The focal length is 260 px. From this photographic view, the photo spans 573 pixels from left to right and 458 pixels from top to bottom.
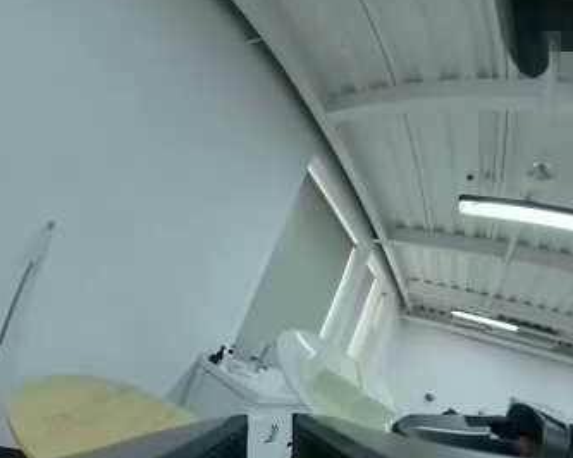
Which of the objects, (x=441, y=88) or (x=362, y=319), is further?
(x=362, y=319)

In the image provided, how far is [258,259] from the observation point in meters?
1.68

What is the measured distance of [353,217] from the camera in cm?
266.1

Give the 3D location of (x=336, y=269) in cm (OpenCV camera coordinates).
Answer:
(51.3, 40.2, 261.4)

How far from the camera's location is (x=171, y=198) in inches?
47.48

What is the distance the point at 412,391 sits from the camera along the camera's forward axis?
3665 millimetres

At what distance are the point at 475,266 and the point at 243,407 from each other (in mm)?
3155

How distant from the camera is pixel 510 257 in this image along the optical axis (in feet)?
7.42

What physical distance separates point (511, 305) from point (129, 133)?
4617mm

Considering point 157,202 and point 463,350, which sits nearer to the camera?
point 157,202

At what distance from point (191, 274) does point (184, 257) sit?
0.335ft

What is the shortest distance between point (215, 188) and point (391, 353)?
4.33 metres

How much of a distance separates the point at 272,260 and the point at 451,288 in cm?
317.0

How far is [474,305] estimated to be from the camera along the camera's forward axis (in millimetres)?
3285

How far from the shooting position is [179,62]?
1.20 metres

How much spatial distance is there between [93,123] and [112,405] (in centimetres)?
105.8

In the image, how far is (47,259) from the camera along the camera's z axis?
2.556ft

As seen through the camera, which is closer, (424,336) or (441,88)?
(441,88)

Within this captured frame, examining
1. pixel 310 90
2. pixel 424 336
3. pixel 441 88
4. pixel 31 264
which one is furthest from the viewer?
pixel 424 336

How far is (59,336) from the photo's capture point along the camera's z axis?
78.2cm

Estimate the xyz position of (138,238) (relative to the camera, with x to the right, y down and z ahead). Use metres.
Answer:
(-0.665, 0.020, 1.080)

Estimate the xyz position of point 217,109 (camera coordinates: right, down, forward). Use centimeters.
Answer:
(-36.2, -66.3, 138.8)

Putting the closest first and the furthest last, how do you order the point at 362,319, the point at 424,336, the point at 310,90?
the point at 310,90 → the point at 362,319 → the point at 424,336
